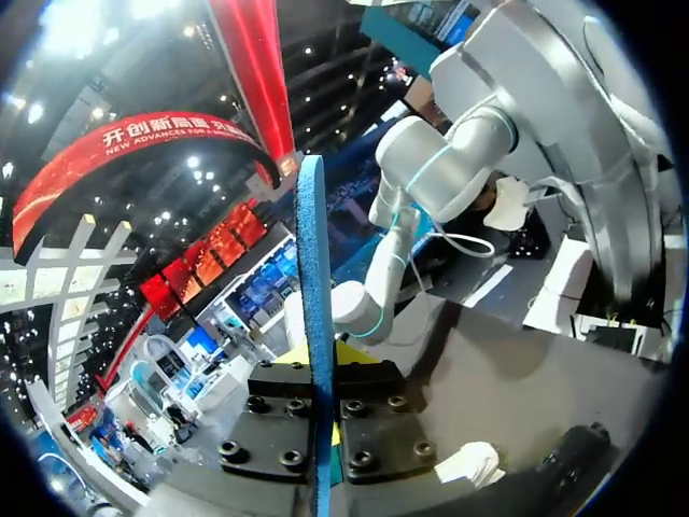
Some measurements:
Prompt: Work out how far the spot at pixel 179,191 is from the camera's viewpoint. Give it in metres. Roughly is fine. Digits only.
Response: 4.7

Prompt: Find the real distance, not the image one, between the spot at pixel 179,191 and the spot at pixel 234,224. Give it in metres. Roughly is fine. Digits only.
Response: 2.1

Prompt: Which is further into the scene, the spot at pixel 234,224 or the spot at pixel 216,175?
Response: spot at pixel 234,224

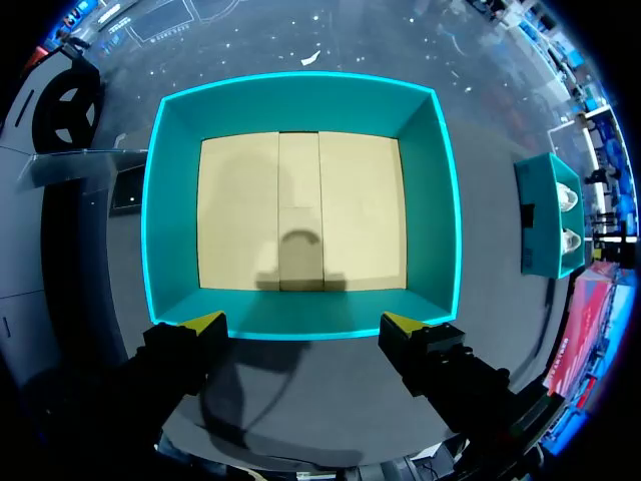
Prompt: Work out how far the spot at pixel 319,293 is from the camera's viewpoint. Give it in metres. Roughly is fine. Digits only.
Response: 0.3

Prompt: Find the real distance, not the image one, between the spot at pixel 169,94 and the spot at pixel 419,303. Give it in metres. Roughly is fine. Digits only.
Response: 0.6

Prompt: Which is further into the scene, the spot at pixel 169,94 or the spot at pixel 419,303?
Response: spot at pixel 169,94

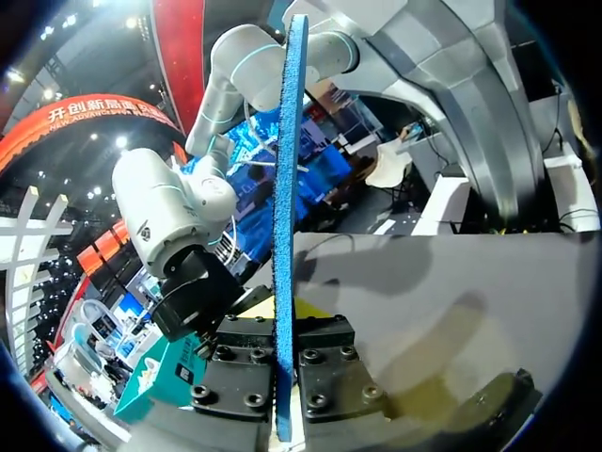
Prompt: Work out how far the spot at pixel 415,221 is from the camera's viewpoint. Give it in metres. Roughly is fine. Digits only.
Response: 1.6

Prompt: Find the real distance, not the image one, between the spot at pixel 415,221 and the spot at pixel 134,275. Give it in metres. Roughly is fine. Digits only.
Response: 7.5

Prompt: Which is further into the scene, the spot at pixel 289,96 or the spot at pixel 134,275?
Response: spot at pixel 134,275

